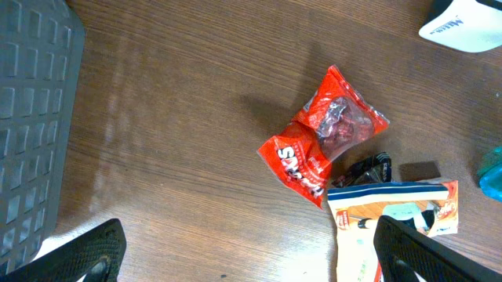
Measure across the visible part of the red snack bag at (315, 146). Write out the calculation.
Actual span ≈ 13.9 cm
Endpoints: (284, 183), (360, 96)
Span in the image = √((360 − 284)² + (183 − 96)²) = 116 px
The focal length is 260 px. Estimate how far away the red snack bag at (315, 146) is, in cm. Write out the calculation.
Distance = focal length × actual span ÷ span in the image = 260 × 13.9 ÷ 116 = 31.2 cm
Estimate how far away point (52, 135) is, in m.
0.295
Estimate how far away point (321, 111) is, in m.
0.310
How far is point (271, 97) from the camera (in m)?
0.336
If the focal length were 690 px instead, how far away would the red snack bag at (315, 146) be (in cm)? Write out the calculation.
Distance = focal length × actual span ÷ span in the image = 690 × 13.9 ÷ 116 = 82.7 cm
